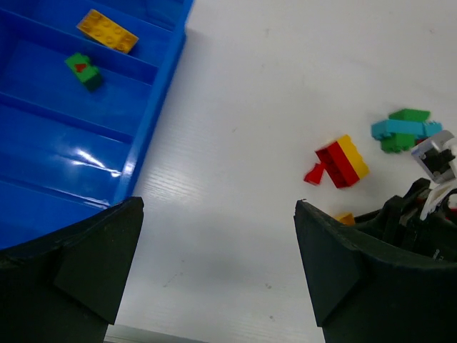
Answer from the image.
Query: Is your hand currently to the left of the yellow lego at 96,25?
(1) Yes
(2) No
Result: (2) No
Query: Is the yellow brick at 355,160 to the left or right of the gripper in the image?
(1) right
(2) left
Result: (1) right
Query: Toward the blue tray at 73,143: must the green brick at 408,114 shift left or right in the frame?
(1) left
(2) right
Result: (1) left
